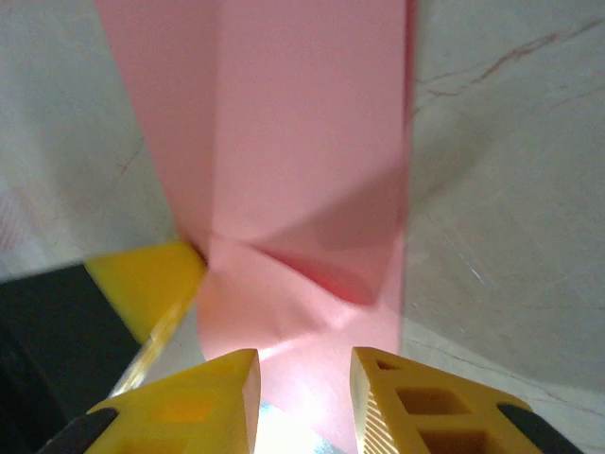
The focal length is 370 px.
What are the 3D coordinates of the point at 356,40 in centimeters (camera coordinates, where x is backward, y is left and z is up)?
(-7.2, -1.1, 3.7)

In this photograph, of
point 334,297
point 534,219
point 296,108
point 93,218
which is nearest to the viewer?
point 534,219

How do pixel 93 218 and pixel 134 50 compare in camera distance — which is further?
pixel 93 218

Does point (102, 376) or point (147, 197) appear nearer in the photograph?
point (102, 376)

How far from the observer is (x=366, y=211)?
0.296 ft

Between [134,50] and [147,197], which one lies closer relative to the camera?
[134,50]

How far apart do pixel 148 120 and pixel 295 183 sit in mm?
65

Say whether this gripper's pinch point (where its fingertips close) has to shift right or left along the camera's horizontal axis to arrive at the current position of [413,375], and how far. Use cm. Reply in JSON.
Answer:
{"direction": "right", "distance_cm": 2.2}

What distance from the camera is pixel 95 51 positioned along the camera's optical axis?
13.1 centimetres

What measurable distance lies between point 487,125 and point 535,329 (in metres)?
0.045

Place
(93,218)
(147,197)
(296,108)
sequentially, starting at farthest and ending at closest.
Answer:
1. (93,218)
2. (147,197)
3. (296,108)

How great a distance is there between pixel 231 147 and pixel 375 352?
2.72 inches

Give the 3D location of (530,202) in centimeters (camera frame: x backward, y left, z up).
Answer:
(-6.6, -4.2, 0.5)

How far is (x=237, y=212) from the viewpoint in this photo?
12.3 centimetres

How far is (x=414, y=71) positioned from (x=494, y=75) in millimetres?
14

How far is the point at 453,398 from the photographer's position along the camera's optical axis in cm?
6.8

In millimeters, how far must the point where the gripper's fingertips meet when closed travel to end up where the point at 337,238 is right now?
34

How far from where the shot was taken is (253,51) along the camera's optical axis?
89 mm

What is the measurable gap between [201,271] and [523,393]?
11.1 cm

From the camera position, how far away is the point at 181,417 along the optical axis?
74mm

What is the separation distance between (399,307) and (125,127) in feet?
0.392

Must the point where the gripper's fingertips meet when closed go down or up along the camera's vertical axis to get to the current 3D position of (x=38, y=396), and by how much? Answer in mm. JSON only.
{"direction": "down", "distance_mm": 18}

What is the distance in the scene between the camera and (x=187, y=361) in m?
0.228

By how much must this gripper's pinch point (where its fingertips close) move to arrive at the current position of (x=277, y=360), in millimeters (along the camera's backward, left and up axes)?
(-62, 10, -20)

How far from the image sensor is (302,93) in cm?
8.6

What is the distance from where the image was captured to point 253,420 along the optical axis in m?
0.086

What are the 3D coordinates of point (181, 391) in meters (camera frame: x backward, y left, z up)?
(-0.071, 0.023, -0.031)
